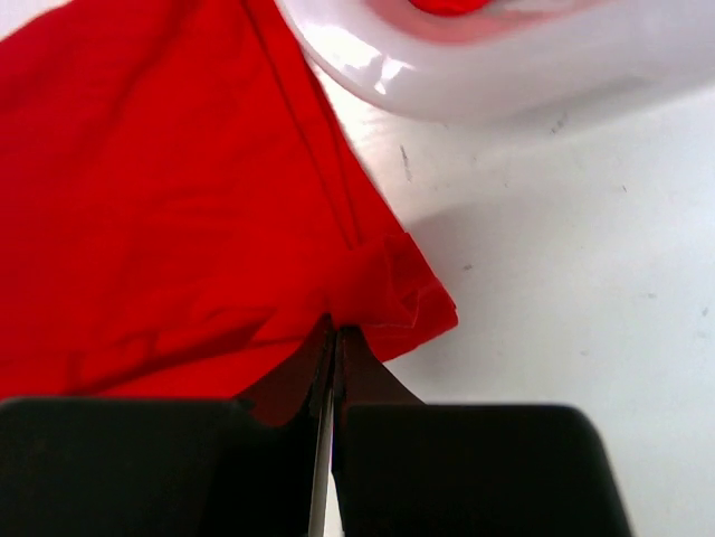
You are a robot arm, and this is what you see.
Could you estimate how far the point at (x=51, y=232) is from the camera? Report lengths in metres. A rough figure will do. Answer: 0.22 m.
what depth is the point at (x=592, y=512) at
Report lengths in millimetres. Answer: 29 mm.
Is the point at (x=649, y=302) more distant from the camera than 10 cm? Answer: Yes.
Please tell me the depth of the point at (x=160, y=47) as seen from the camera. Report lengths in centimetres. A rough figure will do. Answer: 19 cm.
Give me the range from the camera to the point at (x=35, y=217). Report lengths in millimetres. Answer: 216 mm.
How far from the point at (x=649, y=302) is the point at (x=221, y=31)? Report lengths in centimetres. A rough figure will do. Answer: 22 cm.
